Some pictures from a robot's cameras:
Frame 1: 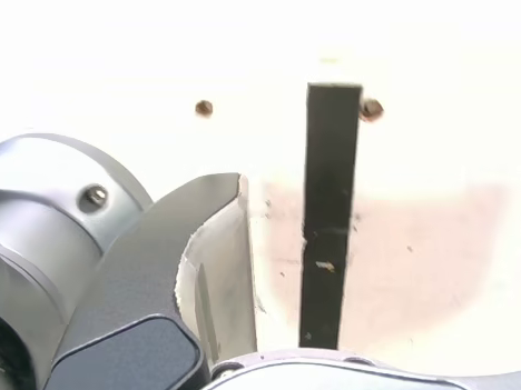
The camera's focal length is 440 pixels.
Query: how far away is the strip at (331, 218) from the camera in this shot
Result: Somewhere near 188 millimetres.
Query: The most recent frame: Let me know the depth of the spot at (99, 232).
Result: About 179 millimetres from the camera.
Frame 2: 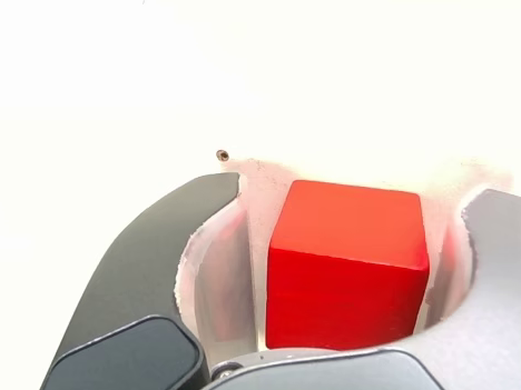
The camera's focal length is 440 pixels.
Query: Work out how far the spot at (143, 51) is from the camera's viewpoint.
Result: Around 138 millimetres.
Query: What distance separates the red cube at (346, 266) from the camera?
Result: Looks like 108 millimetres.
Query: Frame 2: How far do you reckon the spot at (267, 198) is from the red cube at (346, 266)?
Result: Looks like 50 millimetres.
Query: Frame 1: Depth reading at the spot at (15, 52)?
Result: 176 millimetres from the camera.
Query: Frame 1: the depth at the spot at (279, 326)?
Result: 221 millimetres.
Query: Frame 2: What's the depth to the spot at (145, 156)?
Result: Around 155 millimetres.
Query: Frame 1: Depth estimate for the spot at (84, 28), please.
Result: I'd say 168 millimetres.
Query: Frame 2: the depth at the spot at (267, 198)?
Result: I'd say 151 millimetres.
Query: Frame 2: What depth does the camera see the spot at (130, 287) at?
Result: Around 79 millimetres.
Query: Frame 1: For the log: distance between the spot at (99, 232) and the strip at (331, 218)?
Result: Estimated: 99 millimetres.
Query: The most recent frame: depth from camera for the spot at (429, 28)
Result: Its depth is about 116 millimetres.
